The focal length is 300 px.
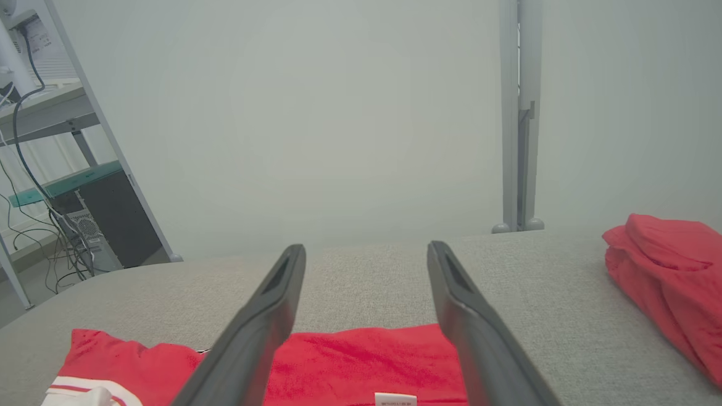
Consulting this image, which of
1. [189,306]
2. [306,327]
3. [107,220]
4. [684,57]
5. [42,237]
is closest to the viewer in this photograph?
[306,327]

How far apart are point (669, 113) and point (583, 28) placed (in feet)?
0.776

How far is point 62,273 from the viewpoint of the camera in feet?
4.303

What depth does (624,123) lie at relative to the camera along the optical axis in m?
0.590

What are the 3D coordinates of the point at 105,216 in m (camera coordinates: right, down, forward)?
(-1.107, 0.057, 1.300)

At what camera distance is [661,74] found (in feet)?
1.791

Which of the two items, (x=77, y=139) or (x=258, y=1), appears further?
(x=77, y=139)

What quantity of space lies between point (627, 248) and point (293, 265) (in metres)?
0.313

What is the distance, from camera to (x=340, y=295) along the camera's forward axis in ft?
1.138

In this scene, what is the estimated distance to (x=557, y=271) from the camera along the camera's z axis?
1.059 feet

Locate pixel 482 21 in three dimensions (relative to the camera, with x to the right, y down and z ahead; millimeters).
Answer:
(224, -334, 578)

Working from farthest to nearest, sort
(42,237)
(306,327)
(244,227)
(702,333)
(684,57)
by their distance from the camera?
(42,237), (244,227), (684,57), (306,327), (702,333)

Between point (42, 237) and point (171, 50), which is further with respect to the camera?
point (42, 237)

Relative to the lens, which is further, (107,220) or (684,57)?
(107,220)

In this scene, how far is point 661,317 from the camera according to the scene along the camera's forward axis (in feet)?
0.738

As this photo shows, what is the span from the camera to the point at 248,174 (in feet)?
2.541

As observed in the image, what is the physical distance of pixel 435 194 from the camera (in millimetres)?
709

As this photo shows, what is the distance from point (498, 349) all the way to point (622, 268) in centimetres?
29.8

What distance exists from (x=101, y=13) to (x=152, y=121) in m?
0.238

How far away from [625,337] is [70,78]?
4.328 feet

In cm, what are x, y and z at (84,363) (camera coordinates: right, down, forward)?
(-27.3, 15.8, 28.0)

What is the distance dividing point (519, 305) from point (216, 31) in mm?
747

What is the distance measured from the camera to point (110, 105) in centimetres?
76.9
